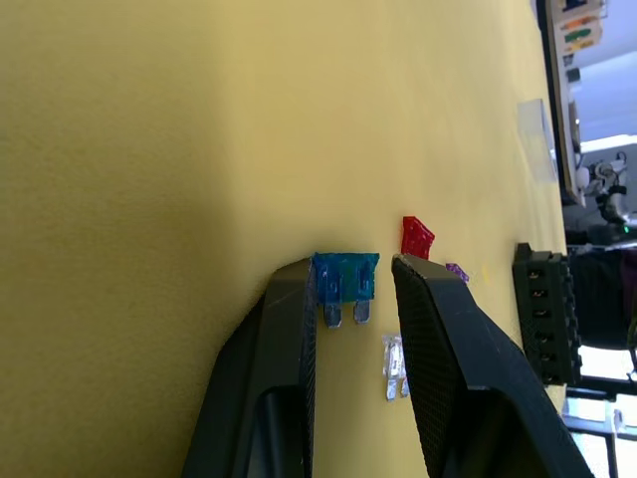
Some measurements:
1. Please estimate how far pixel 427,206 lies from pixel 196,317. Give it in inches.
Approximately 4.5 in
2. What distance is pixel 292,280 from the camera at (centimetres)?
Approximately 8.1 cm
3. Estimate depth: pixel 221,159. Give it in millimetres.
Approximately 78 mm
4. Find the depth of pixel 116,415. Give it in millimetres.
Approximately 58 mm
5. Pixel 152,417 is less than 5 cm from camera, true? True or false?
False
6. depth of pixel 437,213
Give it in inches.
Approximately 6.5 in
